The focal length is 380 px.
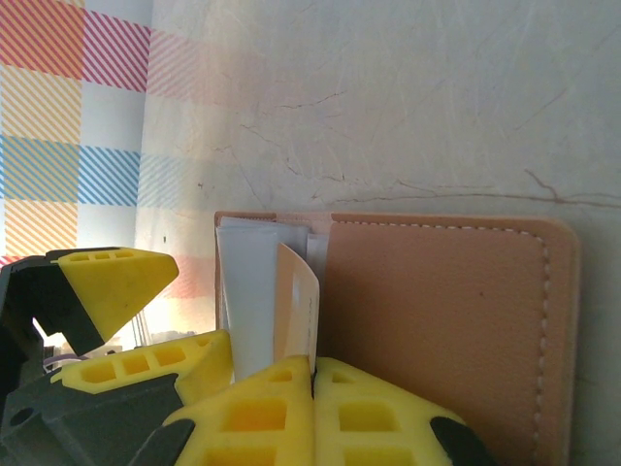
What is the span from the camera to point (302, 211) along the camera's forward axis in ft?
0.441

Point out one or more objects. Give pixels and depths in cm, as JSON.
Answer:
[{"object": "pale sleeve", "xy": [248, 301], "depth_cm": 15.0}, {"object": "tan card", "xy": [297, 301], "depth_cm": 11.8}]

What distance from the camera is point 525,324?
0.209 ft

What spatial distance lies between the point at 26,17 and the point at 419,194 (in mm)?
573

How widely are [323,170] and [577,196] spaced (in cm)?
7.5

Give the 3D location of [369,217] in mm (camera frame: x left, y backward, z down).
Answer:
(-16, -98, -4)

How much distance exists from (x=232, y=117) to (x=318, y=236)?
109mm

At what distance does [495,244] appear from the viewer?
6.8cm

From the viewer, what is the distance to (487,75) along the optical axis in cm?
7.4

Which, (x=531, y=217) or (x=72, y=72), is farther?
(x=72, y=72)

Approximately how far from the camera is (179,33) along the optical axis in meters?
0.323

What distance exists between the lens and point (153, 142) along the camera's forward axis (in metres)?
0.422

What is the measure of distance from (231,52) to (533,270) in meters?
0.194

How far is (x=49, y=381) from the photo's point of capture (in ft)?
0.401

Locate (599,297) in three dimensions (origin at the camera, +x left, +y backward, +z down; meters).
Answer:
(-0.044, -0.057, 0.009)

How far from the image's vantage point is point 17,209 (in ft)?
1.729

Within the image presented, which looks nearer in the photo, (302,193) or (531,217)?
(531,217)

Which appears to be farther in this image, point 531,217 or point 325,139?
point 325,139
